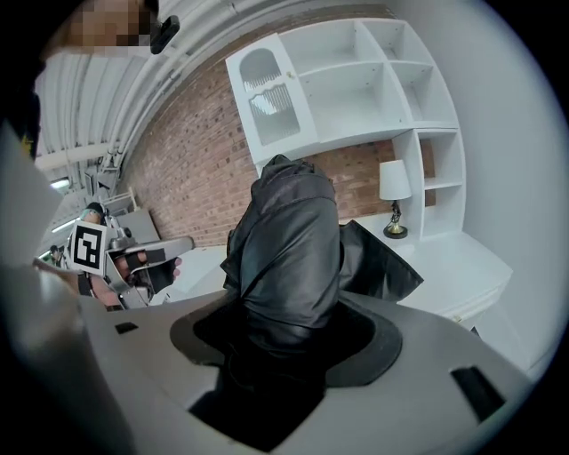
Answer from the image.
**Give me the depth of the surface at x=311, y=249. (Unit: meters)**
Looks like 0.085 meters.

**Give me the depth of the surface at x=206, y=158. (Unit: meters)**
Looks like 0.993 meters.

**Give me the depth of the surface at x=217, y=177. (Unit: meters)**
Looks like 1.031 meters.

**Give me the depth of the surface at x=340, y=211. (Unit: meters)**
Looks like 0.857 meters.

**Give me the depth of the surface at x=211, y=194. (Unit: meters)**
Looks like 1.114 meters.

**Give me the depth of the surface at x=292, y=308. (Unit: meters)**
Looks like 0.076 meters.

